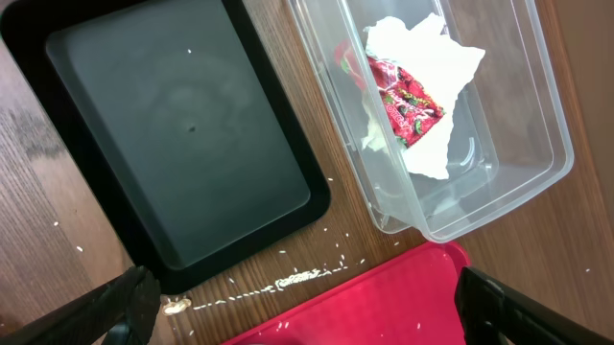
**Question:** side-to-side offset of the white napkin at <442, 62> from fingertips
**Answer:** 14.8 centimetres to the right, approximately.

**Question:** Which way should I jog the tool to line it up with the black tray at <207, 182>, left or right?
**Answer:** I'm going with left.

**Question:** In the wrist camera's image, what's the vertical gap between the white napkin at <442, 62> and the gripper's pointing direction?
**Answer:** 3.2 centimetres up in the tool frame.

**Question:** Would the gripper still be short of the black tray at <207, 182> after advancing 40 centimetres in the direction it points? Reply YES or NO.
**Answer:** NO.

**Question:** Forward gap along the gripper's axis between gripper tips and the white napkin at <442, 62>?
**Answer:** 28.7 centimetres ahead.

